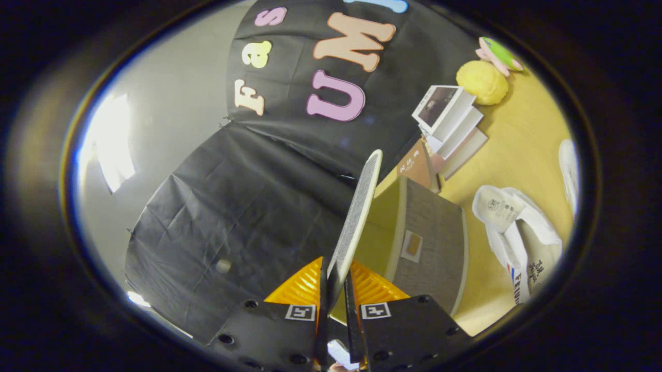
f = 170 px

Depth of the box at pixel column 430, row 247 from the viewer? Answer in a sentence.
I'd say 17.9cm.

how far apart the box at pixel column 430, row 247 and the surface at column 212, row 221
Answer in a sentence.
It comes to 104.5cm.

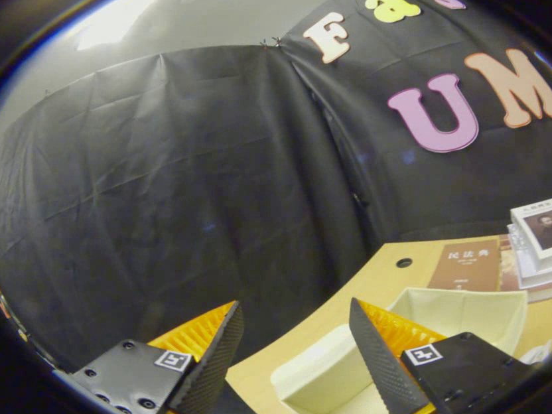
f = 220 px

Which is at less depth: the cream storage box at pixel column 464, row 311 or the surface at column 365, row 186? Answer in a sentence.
The nearer one is the cream storage box at pixel column 464, row 311.

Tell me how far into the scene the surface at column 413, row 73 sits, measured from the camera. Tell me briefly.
59.9cm or so.

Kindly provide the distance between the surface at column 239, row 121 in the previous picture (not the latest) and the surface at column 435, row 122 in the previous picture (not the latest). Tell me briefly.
156.4cm or so.

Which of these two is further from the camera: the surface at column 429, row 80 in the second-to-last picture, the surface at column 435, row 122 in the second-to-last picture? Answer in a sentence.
The surface at column 429, row 80 in the second-to-last picture is deeper.

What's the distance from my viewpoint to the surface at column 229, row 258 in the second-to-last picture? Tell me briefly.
Depth: 70.6cm.

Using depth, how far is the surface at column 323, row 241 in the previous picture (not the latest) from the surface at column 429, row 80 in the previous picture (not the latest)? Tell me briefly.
Close to 109.7cm.

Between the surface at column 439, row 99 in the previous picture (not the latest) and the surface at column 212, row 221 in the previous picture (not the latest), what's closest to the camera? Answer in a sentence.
The nearer one is the surface at column 439, row 99 in the previous picture (not the latest).

